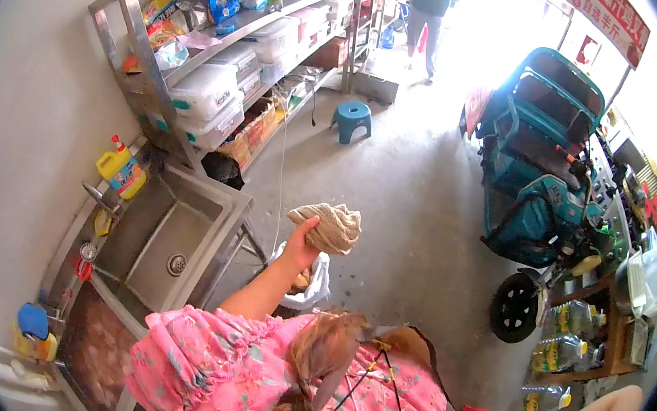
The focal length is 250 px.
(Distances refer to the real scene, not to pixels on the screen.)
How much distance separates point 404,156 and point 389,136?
25.8cm

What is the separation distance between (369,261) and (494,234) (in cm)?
80.9

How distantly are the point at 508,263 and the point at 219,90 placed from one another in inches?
68.69

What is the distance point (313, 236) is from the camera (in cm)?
48.7

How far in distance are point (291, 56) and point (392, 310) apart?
1.454m

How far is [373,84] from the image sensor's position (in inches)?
79.29

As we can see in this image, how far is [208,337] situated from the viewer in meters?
0.186

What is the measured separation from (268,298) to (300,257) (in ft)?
0.335

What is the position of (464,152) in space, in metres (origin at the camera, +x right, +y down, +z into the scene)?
(1.182, -0.452, 1.895)

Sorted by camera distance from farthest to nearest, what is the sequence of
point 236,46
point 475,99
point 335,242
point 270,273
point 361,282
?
1. point 475,99
2. point 361,282
3. point 236,46
4. point 335,242
5. point 270,273

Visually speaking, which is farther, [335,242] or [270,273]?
[335,242]

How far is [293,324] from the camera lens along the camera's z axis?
0.277 meters

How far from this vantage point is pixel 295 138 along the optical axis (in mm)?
1872

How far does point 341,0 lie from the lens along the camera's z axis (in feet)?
3.788

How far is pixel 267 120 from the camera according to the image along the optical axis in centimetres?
120.4

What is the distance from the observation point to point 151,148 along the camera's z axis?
82.4cm

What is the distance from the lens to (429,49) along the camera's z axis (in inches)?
89.32

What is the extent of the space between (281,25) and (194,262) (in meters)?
0.979

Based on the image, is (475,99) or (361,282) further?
(475,99)

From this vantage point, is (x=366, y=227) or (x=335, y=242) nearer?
(x=335, y=242)

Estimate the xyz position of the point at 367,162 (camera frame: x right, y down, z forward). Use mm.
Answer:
(286, -315, 1806)

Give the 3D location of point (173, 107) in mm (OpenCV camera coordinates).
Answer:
(-488, -306, 628)

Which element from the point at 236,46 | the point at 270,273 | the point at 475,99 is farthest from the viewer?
the point at 475,99
